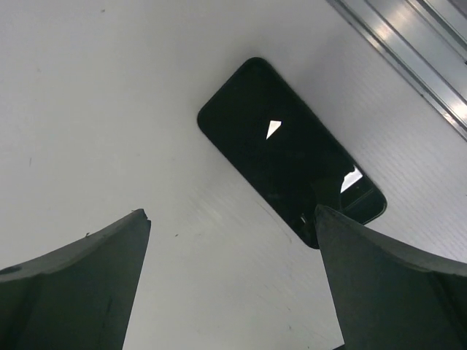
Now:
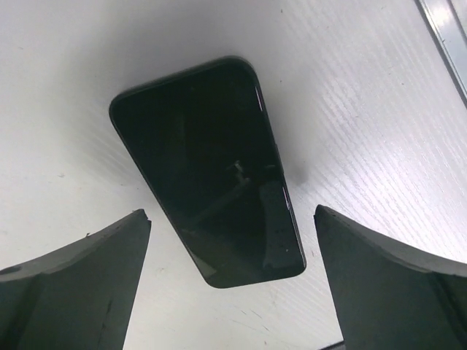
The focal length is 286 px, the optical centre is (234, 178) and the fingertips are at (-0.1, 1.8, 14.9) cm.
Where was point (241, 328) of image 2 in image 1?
[266, 306]
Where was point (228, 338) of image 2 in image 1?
[255, 318]
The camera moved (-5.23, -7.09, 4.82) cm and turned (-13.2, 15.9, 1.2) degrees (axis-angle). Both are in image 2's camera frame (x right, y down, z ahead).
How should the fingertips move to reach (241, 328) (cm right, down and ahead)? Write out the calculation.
Same point in image 1: (266, 306)
Lens distortion: small
Without the rotation = (266, 306) rotated by (13.2, -15.9, -1.2) degrees = (188, 234)
Shift in y = 234 − 328 = -94 px
Pixels from centre = 234 − 178 = 56 px
Depth = (focal length × move down − pixels from centre × move ahead) / shift = (286 × (-7.09) − 56 × 4.82) / (-94) = (-2027.74 − 269.92) / (-94) = -2297.66 / (-94) = 24.4 cm
Right of the camera ≈ 0.7 cm
Down from the camera ≈ 12.9 cm
From the fingertips = (right, down, depth) − fingertips = (0.7, 12.9, 24.4) − (-0.1, 1.8, 14.9) = (0.8, 11.1, 9.5) cm
Between the fingers? no
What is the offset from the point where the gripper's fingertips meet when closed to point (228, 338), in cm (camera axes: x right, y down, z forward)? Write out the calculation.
Same point in image 1: (255, 318)
Lens distortion: small
Without the rotation = (255, 318) rotated by (13.2, -15.9, -1.2) degrees = (178, 245)
Shift in y = 245 − 338 = -93 px
Pixels from centre = 245 − 178 = 67 px
Depth = (focal length × move down − pixels from centre × move ahead) / shift = (286 × (-7.09) − 67 × 4.82) / (-93) = (-2027.74 − 322.94) / (-93) = -2350.68 / (-93) = 25.3 cm
Right of the camera ≈ -0.6 cm
Down from the camera ≈ 14.3 cm
From the fingertips = (right, down, depth) − fingertips = (-0.6, 14.3, 25.3) − (-0.1, 1.8, 14.9) = (-0.5, 12.5, 10.4) cm
Between the fingers? no
